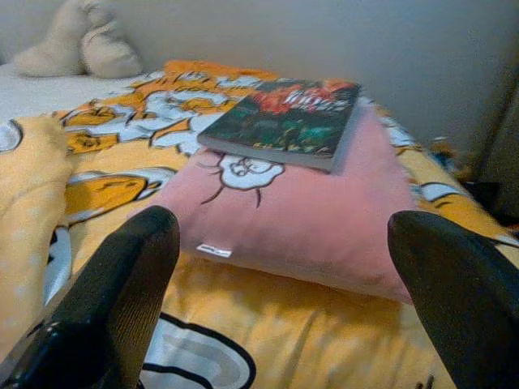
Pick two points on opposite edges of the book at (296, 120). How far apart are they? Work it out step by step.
True span ≈ 15.0 cm
Endpoints: (230, 109), (354, 130)
Apparent span = √((354 - 230)² + (130 - 109)²) = 126 px
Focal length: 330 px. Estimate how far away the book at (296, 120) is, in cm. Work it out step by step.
Depth = focal length × true span / apparent span = 330 × 15.0 / 126 = 39.3 cm
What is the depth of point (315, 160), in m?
0.304
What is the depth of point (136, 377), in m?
0.071
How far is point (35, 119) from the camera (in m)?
0.495
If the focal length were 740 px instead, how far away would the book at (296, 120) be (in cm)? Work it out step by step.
Depth = focal length × true span / apparent span = 740 × 15.0 / 126 = 88.1 cm
